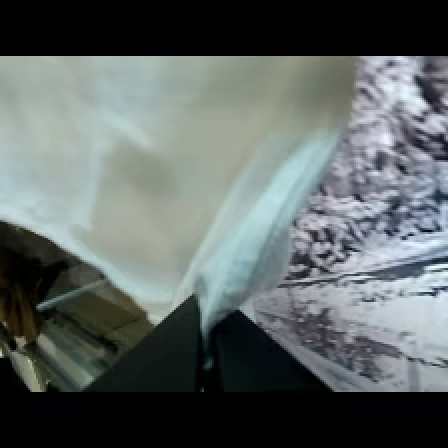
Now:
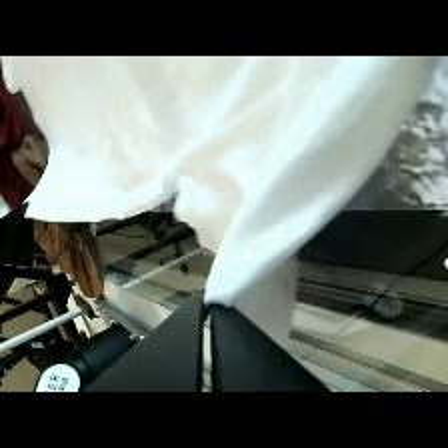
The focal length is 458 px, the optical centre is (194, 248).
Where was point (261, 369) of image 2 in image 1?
on the gripper
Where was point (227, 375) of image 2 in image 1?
on the gripper
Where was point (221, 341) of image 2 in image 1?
on the gripper
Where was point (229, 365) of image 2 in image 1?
on the gripper
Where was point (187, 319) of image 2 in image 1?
on the gripper
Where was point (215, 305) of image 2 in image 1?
on the gripper
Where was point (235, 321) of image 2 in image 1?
on the gripper
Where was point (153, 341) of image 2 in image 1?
on the gripper
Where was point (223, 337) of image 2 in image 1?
on the gripper
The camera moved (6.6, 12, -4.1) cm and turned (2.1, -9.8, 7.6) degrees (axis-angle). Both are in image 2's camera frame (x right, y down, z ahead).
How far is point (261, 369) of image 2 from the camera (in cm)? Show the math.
Same point in image 1: it moves with the camera, so can't triangulate
Estimated depth ≈ 10.7 cm
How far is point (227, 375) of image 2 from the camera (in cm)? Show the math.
Same point in image 1: it moves with the camera, so can't triangulate
Estimated depth ≈ 10.7 cm
